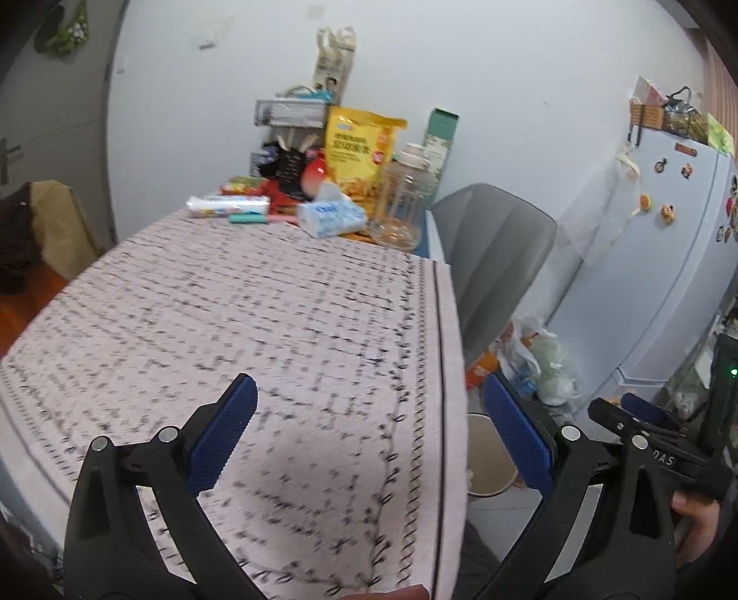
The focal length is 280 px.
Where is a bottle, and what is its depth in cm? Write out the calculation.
Pixel: (408, 184)
Edge pixels: (380, 189), (427, 203)
Apparent size = √((427 - 380)² + (203 - 189)²) = 49 px
Physical size ≈ 10.4 cm
Distance = focal length × physical size / apparent size = 280 × 10.4 / 49 = 59.4 cm
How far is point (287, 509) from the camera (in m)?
0.184
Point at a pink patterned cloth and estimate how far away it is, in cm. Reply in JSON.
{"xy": [339, 492], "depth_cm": 20.9}
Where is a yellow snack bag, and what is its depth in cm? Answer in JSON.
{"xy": [360, 138], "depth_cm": 66.2}
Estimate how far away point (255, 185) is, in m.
0.626
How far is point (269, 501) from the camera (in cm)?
18.6
